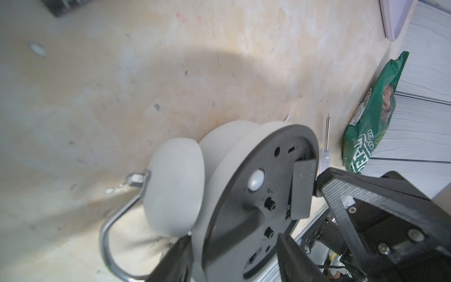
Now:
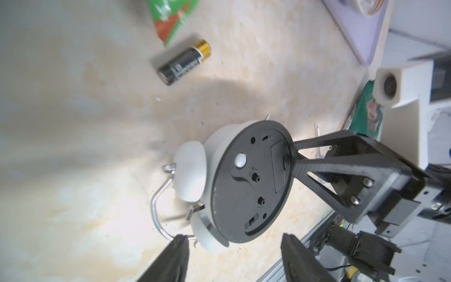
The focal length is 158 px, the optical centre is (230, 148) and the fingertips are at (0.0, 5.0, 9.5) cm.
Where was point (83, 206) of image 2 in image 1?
out of view
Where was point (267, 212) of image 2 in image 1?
[272, 244]
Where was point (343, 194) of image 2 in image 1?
[368, 234]
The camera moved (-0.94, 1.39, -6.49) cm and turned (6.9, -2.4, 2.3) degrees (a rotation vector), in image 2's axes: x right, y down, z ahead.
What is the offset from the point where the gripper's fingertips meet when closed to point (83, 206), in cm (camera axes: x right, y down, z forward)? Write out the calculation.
In image 1: out of view, so can't triangulate
Depth ≈ 11.4 cm
Right of the camera ≈ -10.6 cm
Down from the camera ≈ 3.9 cm
From the fingertips = (right, down, depth) − fingertips = (-10.6, 3.9, 11.4) − (0.0, 5.0, 9.5) = (-10.6, -1.1, 1.9) cm
Between the fingers? no
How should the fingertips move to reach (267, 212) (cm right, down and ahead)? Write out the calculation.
In image 1: (272, 244)
Lens distortion: small
Without the rotation = (272, 244) rotated by (-6.9, 2.4, -2.3) degrees = (288, 272)
Parallax in y = 272 − 212 = 60 px
Pixels from centre = 272 − 148 = 124 px
Depth = (focal length × move down − pixels from centre × move ahead) / parallax = (158 × 1.39 − 124 × (-6.49)) / 60 = (219.62 − (-804.76)) / 60 = 1024.38 / 60 = 17.1 cm
Right of the camera ≈ 4.0 cm
Down from the camera ≈ 6.4 cm
From the fingertips = (right, down, depth) − fingertips = (4.0, 6.4, 17.1) − (0.0, 5.0, 9.5) = (4.0, 1.4, 7.6) cm
Between the fingers? no
